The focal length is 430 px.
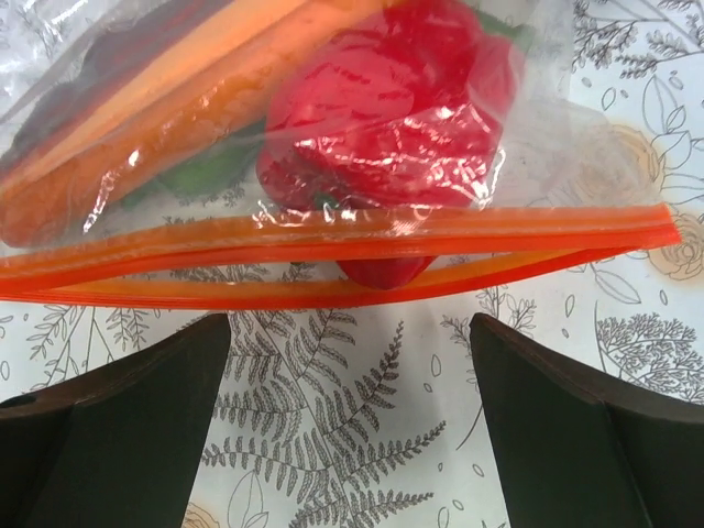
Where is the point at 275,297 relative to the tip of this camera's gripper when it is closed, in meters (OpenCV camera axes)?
(-0.030, -0.008, 0.026)

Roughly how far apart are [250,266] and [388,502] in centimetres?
11.0

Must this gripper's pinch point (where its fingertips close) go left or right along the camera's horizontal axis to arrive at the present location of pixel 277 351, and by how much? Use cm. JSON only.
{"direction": "left", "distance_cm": 3.0}

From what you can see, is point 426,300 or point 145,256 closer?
point 145,256

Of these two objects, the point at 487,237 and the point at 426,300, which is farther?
the point at 426,300

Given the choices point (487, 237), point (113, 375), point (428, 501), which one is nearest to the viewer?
point (113, 375)

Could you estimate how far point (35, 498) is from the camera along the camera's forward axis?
63mm

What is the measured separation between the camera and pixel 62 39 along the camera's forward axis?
199 millimetres

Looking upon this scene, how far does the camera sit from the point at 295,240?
107mm

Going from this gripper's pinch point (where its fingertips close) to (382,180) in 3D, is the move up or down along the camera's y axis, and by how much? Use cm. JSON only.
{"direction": "up", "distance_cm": 4.3}

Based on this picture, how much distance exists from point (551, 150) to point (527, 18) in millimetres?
62

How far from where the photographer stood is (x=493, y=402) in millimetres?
124

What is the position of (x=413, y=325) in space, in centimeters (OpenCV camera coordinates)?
(2.5, 2.3, 17.7)

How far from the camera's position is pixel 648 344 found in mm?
171

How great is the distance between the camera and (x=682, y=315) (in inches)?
6.73

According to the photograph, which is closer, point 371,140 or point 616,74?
point 371,140

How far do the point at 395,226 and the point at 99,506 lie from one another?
0.272ft

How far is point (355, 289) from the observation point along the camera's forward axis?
17.5 cm

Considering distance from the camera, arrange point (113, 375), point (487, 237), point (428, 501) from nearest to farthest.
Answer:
point (113, 375), point (487, 237), point (428, 501)

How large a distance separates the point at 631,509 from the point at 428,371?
10.9 cm

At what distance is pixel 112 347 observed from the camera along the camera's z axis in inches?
7.21

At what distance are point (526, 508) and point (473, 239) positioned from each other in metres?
0.066

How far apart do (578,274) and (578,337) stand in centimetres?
2.5

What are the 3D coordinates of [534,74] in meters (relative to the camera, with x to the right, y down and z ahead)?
(0.078, -0.083, 0.183)

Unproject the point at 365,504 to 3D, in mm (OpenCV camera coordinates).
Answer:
(5, 94, 171)

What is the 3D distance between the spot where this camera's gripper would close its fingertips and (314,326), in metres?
0.034

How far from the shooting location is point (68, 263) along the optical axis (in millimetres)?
118
